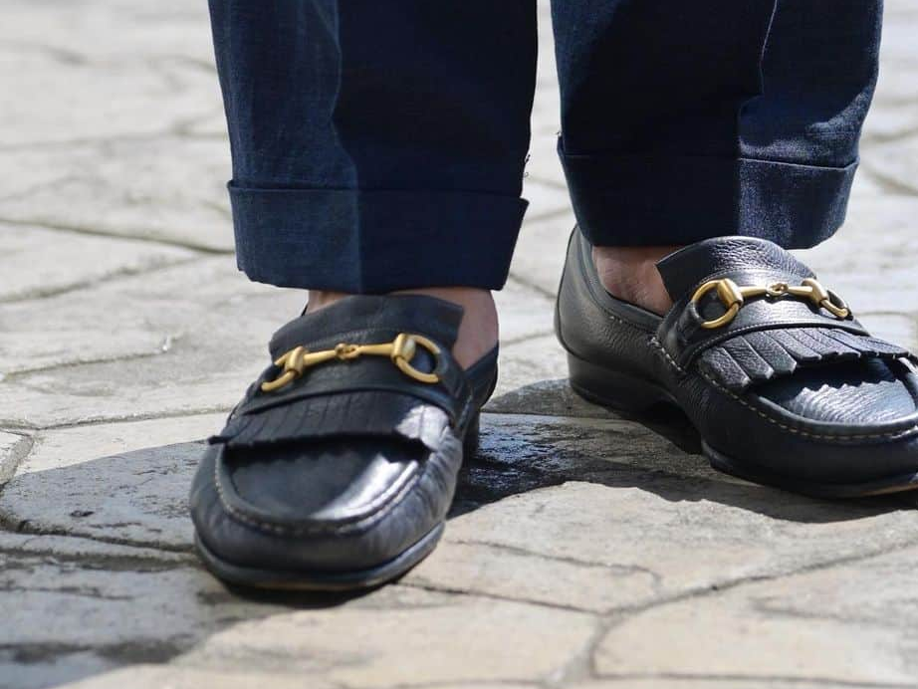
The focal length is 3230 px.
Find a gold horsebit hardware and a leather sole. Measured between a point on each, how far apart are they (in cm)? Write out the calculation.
Gold horsebit hardware: at (352, 353), depth ≈ 134.9 cm
Leather sole: at (655, 394), depth ≈ 146.4 cm
Gap in the image plane ≈ 13.4 cm
Depth gap = 146.4 − 134.9 = 11.5 cm
Straight-line distance = √(gap in the image plane² + depth gap²) = √(13.4² + 11.5²) = 17.7 cm
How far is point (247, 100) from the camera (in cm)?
140.3
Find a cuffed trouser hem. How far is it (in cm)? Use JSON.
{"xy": [703, 198], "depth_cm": 144.9}
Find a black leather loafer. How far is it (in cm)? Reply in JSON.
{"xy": [759, 370], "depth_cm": 139.0}
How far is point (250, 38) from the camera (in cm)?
140.4
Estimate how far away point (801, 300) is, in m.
1.431
